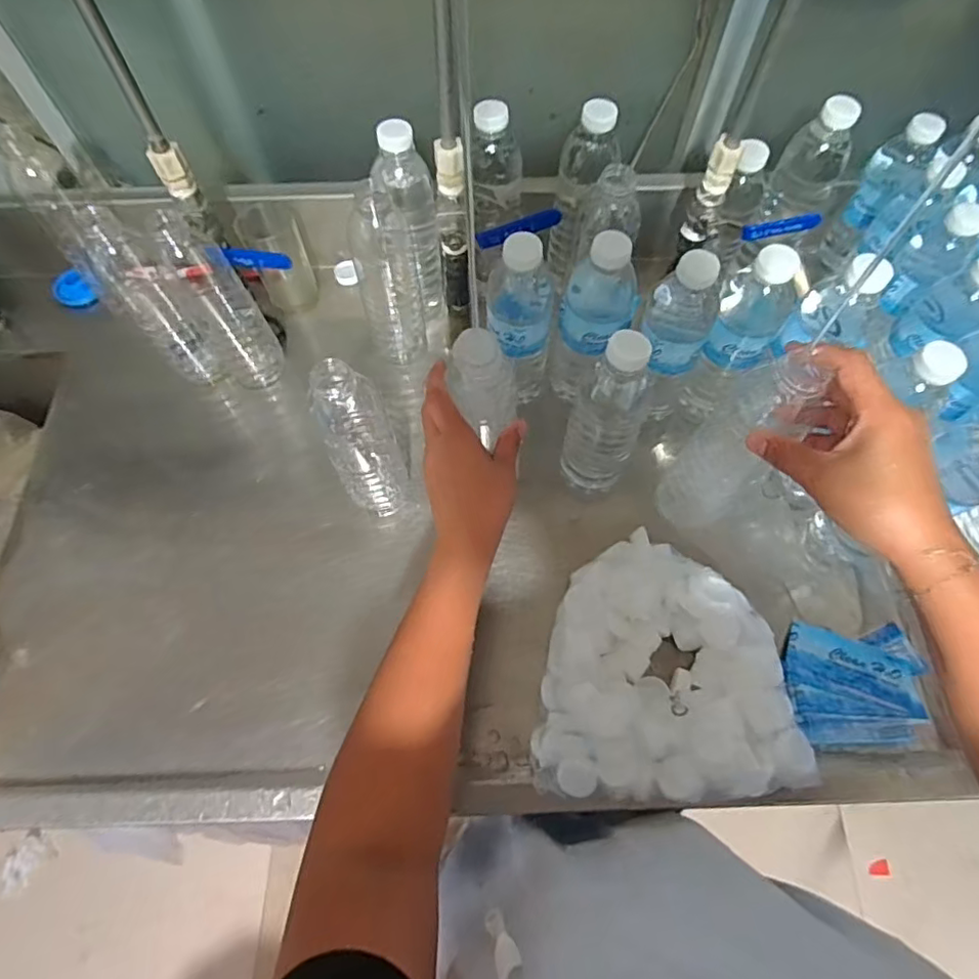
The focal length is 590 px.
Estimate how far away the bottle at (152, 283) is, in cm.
58.3
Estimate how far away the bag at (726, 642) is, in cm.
50.7
